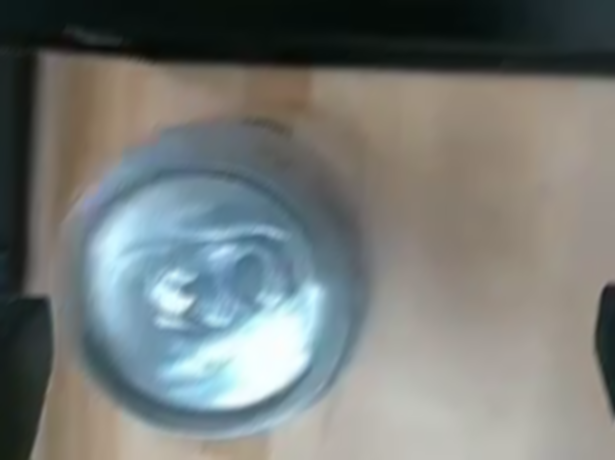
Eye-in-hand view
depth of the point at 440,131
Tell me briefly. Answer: The depth of the point at 440,131 is 258 mm.
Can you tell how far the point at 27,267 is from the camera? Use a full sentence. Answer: Relative to the camera, the point at 27,267 sits at a depth of 272 mm.
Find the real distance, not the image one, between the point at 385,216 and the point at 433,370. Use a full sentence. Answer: From the point at 385,216 to the point at 433,370 it is 57 mm.
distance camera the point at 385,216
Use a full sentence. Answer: By my estimate, the point at 385,216 is 265 mm from the camera.
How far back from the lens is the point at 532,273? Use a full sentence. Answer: The point at 532,273 has a depth from the camera of 265 mm.
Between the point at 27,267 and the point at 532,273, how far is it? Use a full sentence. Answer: The Euclidean distance from the point at 532,273 to the point at 27,267 measures 176 mm.
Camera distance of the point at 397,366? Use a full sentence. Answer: The point at 397,366 has a depth from the camera of 276 mm.
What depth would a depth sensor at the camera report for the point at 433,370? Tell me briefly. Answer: The camera depth at the point at 433,370 is 275 mm.
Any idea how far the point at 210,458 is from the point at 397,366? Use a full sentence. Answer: The point at 397,366 lies at a distance from the point at 210,458 of about 79 mm.
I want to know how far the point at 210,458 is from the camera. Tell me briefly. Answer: The point at 210,458 sits 290 mm from the camera.
